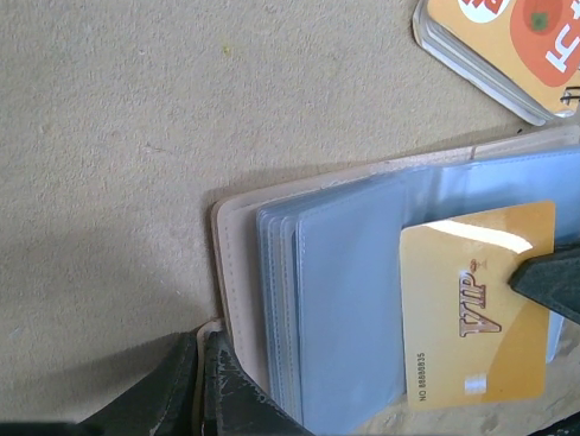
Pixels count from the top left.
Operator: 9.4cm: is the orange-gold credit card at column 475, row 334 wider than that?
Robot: No
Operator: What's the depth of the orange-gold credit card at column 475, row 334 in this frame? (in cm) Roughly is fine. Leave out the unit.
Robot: 18
